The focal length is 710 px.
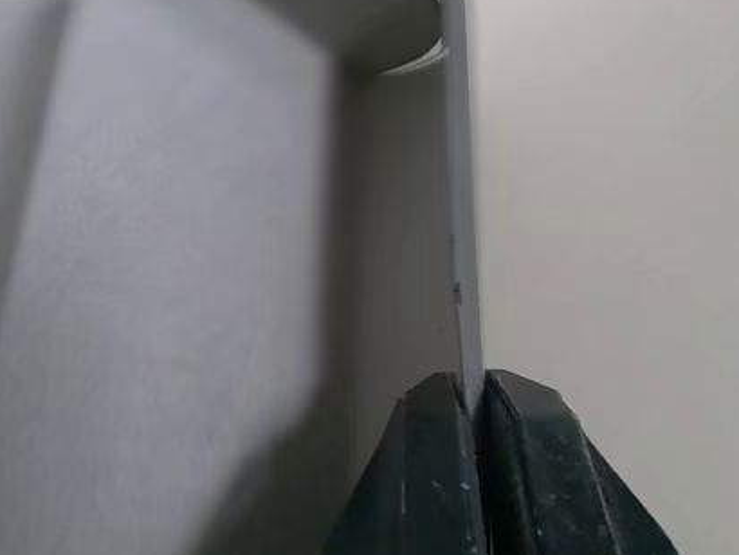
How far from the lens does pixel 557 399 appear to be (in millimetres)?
79

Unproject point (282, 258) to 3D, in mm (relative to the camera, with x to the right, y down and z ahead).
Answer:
(-13, -3, 108)

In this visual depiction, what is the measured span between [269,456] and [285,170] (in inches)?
1.84

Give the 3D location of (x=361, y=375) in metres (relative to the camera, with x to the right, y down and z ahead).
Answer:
(-0.001, 0.014, 0.104)

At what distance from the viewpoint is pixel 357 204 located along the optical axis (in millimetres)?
120

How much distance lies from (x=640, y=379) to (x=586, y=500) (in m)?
0.054

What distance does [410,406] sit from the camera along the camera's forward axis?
82mm

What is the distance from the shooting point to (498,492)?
0.070 m

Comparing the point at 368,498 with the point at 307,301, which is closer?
the point at 368,498

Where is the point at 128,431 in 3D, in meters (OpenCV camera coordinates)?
(-0.031, 0.020, 0.094)

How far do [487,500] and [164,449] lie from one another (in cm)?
4.5

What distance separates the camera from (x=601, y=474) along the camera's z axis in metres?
0.067

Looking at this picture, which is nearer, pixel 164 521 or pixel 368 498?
pixel 368 498

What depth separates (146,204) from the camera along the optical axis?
109 millimetres

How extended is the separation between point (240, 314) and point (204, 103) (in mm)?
39

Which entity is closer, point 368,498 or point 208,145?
point 368,498

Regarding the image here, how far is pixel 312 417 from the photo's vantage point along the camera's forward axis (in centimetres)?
10.0

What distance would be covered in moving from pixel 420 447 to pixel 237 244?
0.158 feet

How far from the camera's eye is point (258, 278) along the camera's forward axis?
10.6cm

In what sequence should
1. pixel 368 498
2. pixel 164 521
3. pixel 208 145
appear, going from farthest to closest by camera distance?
pixel 208 145, pixel 164 521, pixel 368 498

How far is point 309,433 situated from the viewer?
98 millimetres

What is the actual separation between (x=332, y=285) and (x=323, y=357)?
1.2 cm

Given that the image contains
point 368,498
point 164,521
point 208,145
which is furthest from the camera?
point 208,145
